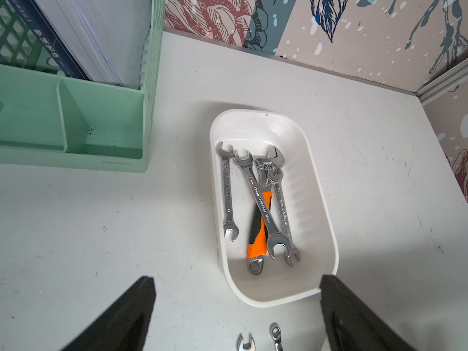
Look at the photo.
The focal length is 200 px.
remaining TCP advance to the thin wrench @ (225,155): 25.6 cm
L/R of the orange handle @ (258,232) w.r.t. gripper: Right
gap fingertips the white storage box @ (246,129): 28.0 cm
L/R of the thin wrench @ (225,155) w.r.t. gripper: Left
